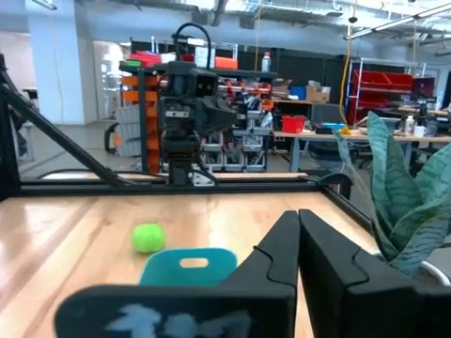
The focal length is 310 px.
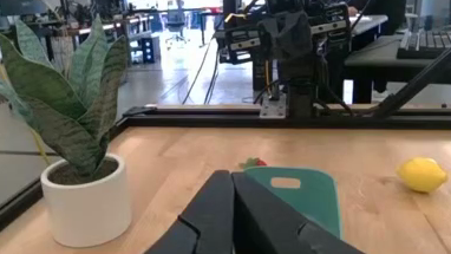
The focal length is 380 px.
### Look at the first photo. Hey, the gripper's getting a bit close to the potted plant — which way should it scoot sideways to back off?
left

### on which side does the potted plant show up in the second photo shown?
left

